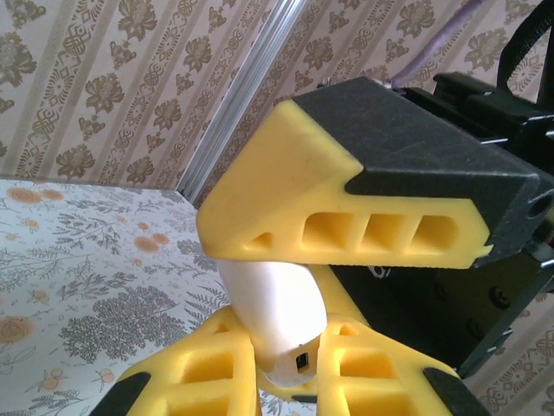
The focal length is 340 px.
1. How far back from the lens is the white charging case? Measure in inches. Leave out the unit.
2.9
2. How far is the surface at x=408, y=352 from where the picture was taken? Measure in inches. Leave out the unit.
2.7
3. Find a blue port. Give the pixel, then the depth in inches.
Not in this picture
